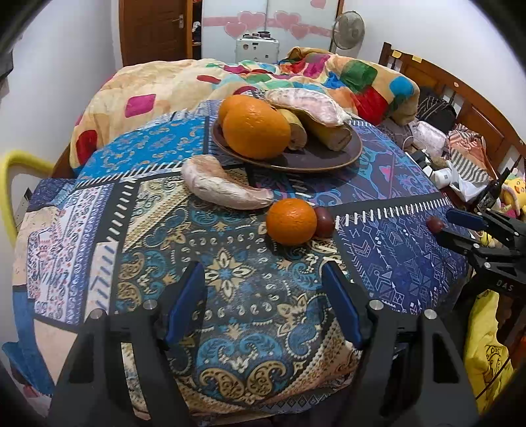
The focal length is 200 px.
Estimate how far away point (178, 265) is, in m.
0.136
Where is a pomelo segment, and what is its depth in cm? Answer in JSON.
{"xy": [305, 103], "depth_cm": 21.7}
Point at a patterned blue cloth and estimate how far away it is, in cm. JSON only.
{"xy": [229, 279], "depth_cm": 13.2}
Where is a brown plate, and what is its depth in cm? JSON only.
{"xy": [332, 157], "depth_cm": 22.1}
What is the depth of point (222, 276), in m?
0.133
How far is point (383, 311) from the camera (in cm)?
6.5
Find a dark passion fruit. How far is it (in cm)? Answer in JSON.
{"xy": [324, 217], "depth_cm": 15.1}
